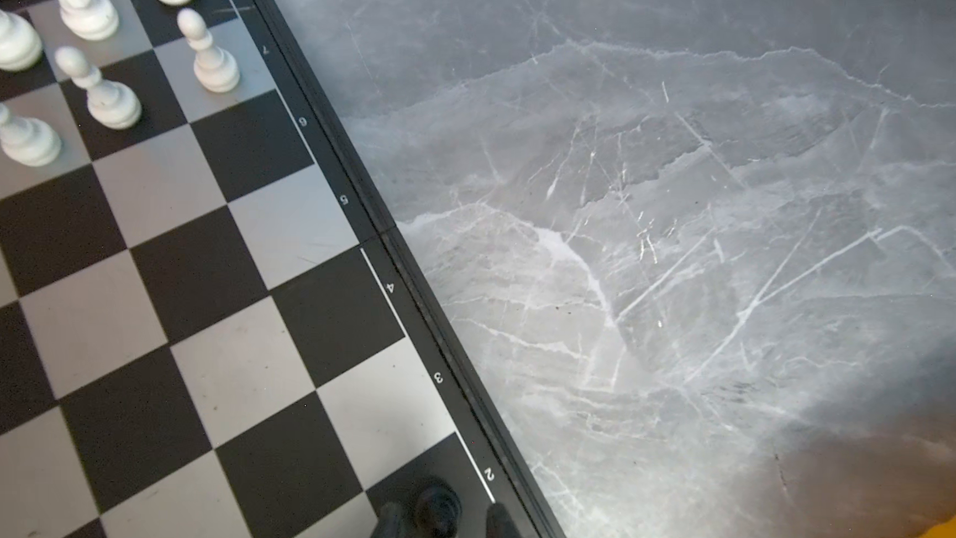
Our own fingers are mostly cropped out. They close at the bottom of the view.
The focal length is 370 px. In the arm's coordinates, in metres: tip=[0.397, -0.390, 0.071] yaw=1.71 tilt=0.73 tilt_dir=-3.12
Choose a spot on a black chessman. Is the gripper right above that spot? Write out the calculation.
Black chessman: at (439, 507)
Where the gripper would land: (433, 504)
Error right in the picture ≈ 0.002 m
Error up in the picture ≈ -0.001 m
Picture right, in the arm's axes = (cos(yaw), sin(yaw)) = (cos(1.71), sin(1.71)) = (-0.139, 0.990)
Picture up, in the arm's axes = (-sin(yaw), cos(yaw)) = (-0.990, -0.139)
Move = error right × picture right + error up × picture up = 0.002 × (-0.139, 0.990) + (-0.001) × (-0.990, -0.139) = (0.001, 0.002) m
New position = tip + move = (0.397, -0.390) + (0.001, 0.002) = (0.398, -0.388) m
Length of the move = √(0.001² + 0.002²) = 0.002 m
Lined up (within 0.02 m)? 0.002 < 0.02, so yes
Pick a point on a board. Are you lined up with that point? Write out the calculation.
Board: at (203, 379)
Where the gripper would land: (433, 504)
Error right in the picture ≈ -0.078 m
Error up in the picture ≈ 0.037 m
Picture right, in the arm's axes = (cos(yaw), sin(yaw)) = (cos(1.71), sin(1.71)) = (-0.139, 0.990)
Picture up, in the arm's axes = (-sin(yaw), cos(yaw)) = (-0.990, -0.139)
Move = error right × picture right + error up × picture up = -0.078 × (-0.139, 0.990) + 0.037 × (-0.990, -0.139) = (-0.026, -0.082) m
New position = tip + move = (0.397, -0.390) + (-0.026, -0.082) = (0.371, -0.472) m
Length of the move = √((-0.026)² + (-0.082)²) = 0.086 m
Lined up (within 0.02 m)? 0.086 ≥ 0.02, so no
